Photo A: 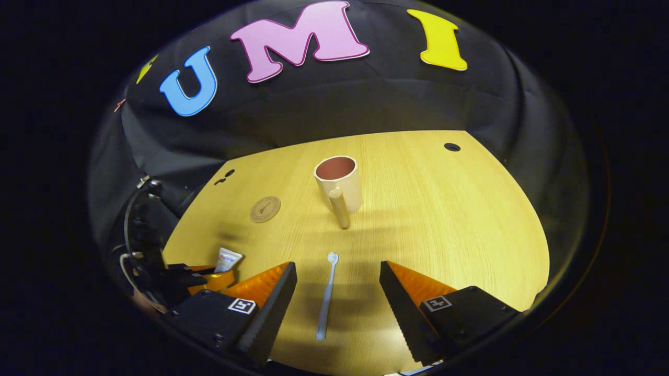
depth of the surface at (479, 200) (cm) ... 25.1
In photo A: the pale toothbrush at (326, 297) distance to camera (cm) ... 20.2
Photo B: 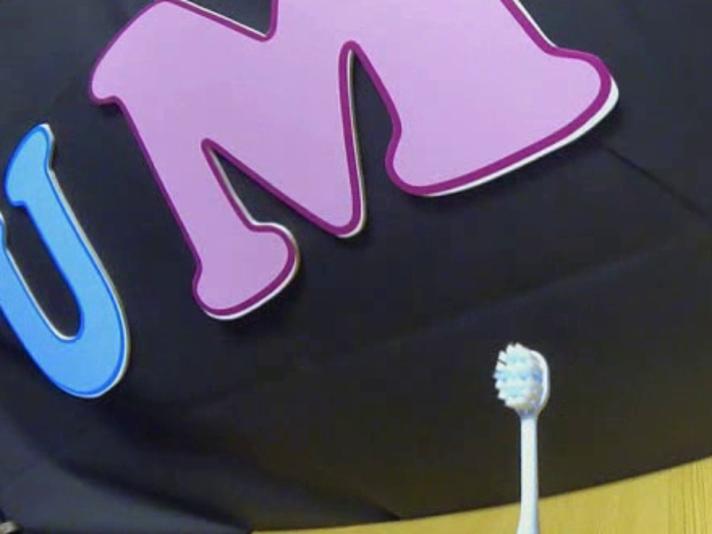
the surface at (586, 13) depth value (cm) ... 24.6
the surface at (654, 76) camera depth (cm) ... 24.2
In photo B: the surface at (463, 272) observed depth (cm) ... 33.8
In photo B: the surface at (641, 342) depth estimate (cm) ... 30.6
